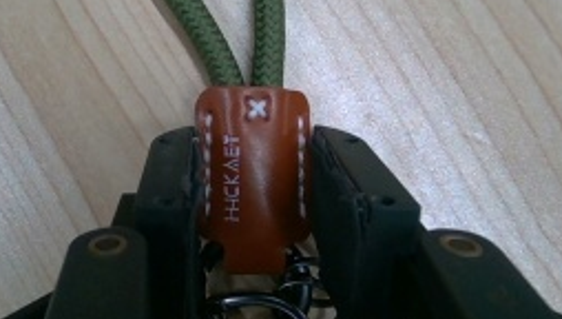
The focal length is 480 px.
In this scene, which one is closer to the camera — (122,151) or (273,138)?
(273,138)

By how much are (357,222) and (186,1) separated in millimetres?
63

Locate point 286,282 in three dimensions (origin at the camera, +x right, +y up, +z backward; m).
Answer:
(0.001, -0.023, -0.091)

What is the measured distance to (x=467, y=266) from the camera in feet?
0.222

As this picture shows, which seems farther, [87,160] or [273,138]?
[87,160]

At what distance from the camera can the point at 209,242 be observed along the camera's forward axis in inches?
3.44

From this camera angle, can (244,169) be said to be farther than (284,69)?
No

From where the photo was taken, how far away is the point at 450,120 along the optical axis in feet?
0.384

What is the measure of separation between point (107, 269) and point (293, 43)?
71 millimetres

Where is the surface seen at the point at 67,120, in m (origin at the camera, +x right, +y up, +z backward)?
(-0.050, 0.009, -0.107)

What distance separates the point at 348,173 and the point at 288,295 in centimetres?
3.2

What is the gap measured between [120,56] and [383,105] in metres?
0.063

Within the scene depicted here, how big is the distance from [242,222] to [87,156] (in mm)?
46

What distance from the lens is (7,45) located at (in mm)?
106

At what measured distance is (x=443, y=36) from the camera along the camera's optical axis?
117 mm

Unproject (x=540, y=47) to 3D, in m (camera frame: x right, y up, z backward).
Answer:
(0.059, 0.026, -0.119)

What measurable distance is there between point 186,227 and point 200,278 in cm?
1.8

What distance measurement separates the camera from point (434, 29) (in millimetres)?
117

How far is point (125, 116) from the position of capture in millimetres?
109

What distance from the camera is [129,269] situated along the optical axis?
0.061 metres

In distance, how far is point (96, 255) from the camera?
63 millimetres
